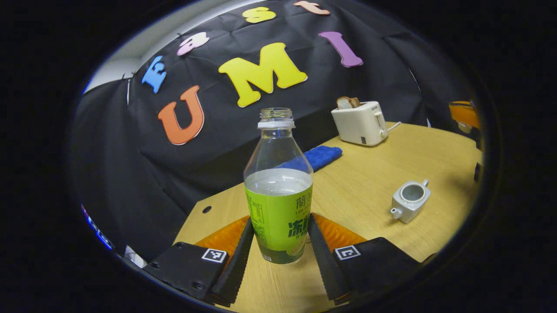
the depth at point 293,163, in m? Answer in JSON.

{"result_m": 0.105}

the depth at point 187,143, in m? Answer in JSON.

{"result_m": 0.573}

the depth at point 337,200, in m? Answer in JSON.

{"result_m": 0.276}

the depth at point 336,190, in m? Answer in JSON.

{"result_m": 0.309}

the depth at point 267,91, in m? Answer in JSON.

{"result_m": 0.535}

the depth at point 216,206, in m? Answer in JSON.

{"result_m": 0.492}

